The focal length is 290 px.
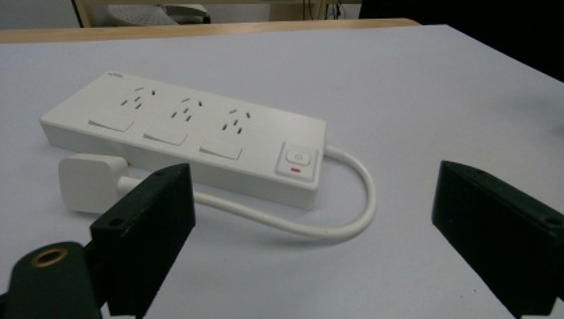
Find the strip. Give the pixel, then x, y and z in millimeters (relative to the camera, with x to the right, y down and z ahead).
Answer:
(193,137), at (-68, -17, 222)

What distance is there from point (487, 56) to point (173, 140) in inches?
23.11

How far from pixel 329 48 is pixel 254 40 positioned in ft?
0.378

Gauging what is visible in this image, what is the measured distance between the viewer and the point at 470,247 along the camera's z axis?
8.1cm

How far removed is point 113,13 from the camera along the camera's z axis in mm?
1586

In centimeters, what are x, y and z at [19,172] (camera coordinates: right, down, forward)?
(-18.9, 0.9, 20.6)

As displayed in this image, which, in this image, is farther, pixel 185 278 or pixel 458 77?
pixel 458 77

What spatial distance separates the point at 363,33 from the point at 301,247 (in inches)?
17.70

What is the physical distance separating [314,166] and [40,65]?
30.9 centimetres

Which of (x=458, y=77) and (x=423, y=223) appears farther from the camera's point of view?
(x=458, y=77)

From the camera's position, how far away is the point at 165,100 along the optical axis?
0.820ft

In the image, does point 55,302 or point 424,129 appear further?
point 424,129

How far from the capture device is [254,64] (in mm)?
373

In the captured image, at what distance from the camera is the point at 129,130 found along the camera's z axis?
0.711 ft

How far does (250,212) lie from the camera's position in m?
0.183

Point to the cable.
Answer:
(341,233)

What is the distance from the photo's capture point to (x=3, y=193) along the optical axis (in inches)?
7.58

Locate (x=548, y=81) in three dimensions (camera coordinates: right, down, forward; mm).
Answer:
(447, -131, 482)

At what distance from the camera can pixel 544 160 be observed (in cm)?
31.6
